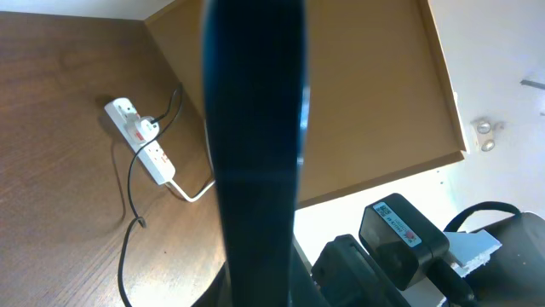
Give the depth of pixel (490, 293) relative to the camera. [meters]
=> About 0.184 m.
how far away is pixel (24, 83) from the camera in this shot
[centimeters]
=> About 43.2 cm.
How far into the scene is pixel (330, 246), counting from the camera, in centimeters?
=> About 21.4 cm.
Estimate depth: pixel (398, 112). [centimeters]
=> About 90.9 cm.
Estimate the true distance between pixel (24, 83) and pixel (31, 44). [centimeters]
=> About 8.8 cm.
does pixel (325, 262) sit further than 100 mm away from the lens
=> Yes.
